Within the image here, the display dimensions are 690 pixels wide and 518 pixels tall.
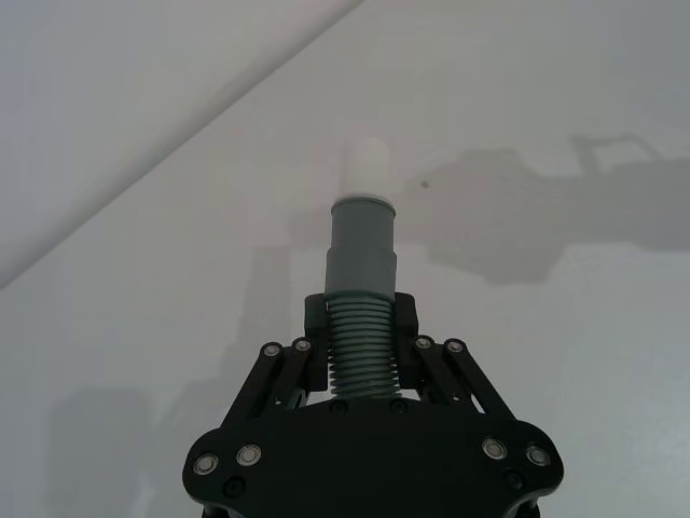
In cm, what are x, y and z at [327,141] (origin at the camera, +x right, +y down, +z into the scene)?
(-1.4, -9.7, 34.7)

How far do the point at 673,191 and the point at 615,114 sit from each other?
0.079 metres

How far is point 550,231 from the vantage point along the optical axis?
0.994ft

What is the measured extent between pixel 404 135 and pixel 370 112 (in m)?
0.037

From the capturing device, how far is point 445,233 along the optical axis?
30.7cm

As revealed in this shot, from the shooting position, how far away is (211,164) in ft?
1.102

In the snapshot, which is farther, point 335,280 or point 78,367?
point 78,367

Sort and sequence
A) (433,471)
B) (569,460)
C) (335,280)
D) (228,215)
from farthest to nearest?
(228,215) → (569,460) → (335,280) → (433,471)

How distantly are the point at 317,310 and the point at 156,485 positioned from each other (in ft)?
0.542

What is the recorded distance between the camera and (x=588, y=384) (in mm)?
254

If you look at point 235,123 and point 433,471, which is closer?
point 433,471

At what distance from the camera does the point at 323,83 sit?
0.374 m

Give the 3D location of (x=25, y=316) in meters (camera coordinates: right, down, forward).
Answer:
(-0.218, 0.038, 0.287)

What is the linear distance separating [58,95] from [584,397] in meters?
0.373

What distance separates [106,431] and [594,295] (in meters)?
0.321

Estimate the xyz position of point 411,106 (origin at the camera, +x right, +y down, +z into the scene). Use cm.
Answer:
(5.8, -13.2, 36.2)

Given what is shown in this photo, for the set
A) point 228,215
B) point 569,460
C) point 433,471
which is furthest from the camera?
point 228,215

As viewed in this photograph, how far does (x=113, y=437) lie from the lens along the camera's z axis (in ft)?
0.824

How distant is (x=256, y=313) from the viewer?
285mm

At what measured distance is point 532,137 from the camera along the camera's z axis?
34.1 cm

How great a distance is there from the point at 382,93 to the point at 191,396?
0.284m

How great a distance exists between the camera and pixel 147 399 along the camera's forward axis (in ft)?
0.856

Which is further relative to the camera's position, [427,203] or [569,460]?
[427,203]
